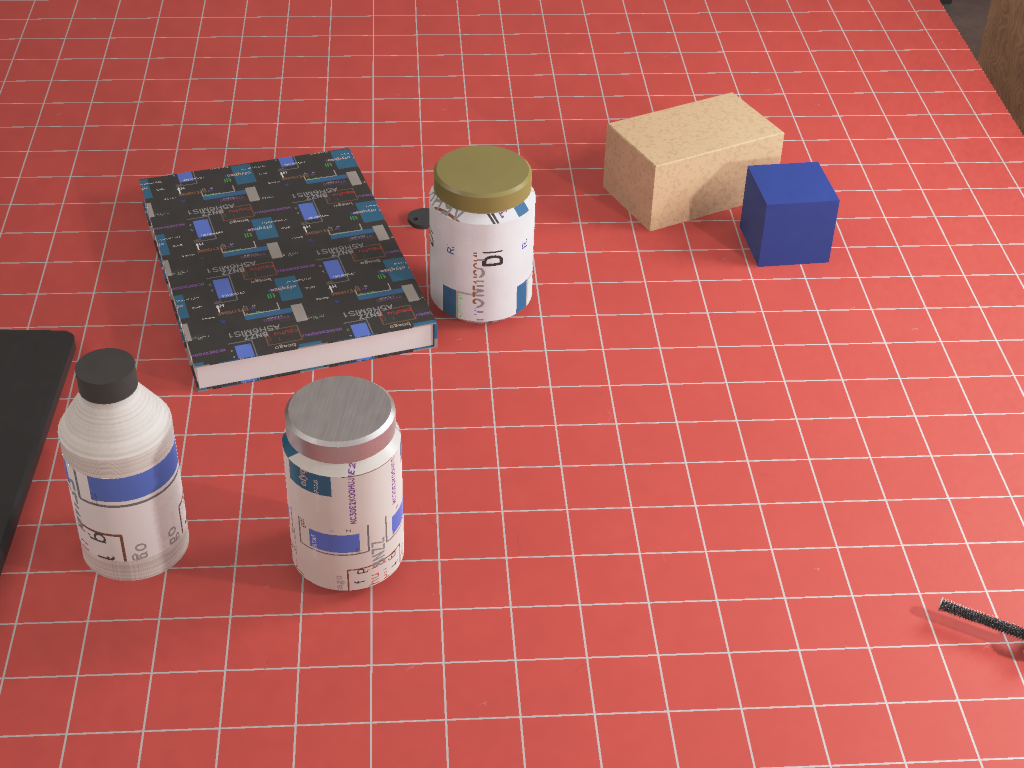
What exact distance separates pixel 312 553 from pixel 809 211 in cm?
44.7

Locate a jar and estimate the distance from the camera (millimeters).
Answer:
(481, 233), 1007 millimeters

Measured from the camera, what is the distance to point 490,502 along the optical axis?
0.924 m

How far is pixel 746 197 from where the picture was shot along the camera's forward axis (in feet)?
3.717

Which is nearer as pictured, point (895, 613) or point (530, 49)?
point (895, 613)

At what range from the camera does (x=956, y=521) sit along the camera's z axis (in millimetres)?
920

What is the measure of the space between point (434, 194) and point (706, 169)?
0.733ft

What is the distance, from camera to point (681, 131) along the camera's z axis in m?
1.152

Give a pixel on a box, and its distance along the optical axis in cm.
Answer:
(687, 159), 112.4 cm

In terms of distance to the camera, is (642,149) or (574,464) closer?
(574,464)

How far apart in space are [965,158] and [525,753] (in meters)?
0.673

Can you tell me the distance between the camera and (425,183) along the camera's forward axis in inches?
46.97

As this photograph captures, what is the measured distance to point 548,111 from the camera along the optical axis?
4.206 ft

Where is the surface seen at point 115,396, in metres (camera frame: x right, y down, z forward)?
(-0.201, 0.006, 0.808)

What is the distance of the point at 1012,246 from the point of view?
45.05 inches

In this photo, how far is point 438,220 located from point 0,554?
1.111ft

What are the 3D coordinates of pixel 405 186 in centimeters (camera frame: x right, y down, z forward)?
(-7.9, -14.7, 118.9)

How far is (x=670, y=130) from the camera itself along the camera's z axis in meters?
1.153

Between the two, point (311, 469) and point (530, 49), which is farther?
point (530, 49)
